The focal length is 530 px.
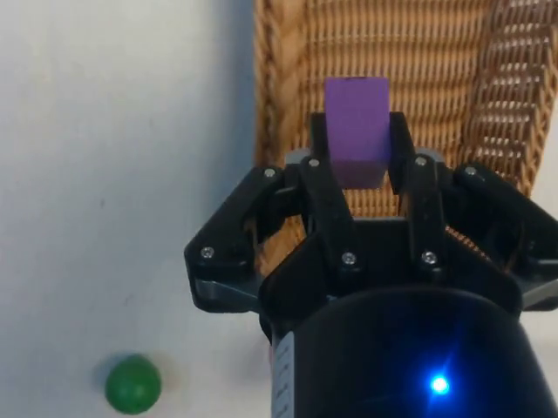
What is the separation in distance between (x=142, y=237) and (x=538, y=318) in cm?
36.5

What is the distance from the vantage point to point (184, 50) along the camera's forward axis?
1.129ft

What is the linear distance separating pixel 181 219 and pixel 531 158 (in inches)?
9.63

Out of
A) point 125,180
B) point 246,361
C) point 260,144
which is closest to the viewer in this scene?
point 260,144

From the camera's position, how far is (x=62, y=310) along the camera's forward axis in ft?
1.353

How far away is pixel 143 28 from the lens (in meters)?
0.334

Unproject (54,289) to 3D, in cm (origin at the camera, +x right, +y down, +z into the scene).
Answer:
(-17.1, 5.4, 40.3)

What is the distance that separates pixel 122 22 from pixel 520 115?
260mm

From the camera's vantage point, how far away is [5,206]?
37.0 centimetres

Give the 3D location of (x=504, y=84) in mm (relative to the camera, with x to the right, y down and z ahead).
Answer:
(148, -89, 355)

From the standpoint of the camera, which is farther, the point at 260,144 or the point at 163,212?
the point at 163,212

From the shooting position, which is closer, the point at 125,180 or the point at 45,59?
the point at 45,59

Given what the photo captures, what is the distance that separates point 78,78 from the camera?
34.1 cm

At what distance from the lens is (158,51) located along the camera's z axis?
0.342m

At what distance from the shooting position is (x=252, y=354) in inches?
18.22

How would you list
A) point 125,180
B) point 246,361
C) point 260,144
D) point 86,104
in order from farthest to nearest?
point 246,361, point 125,180, point 86,104, point 260,144

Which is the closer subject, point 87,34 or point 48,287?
point 87,34

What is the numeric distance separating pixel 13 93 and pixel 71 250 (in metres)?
0.117

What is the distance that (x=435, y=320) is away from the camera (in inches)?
4.47

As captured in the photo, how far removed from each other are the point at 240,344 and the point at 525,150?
10.61 inches

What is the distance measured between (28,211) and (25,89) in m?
0.086

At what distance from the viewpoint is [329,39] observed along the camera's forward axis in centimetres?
34.3

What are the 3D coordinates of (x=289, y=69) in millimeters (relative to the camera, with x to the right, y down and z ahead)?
(6, -91, 322)
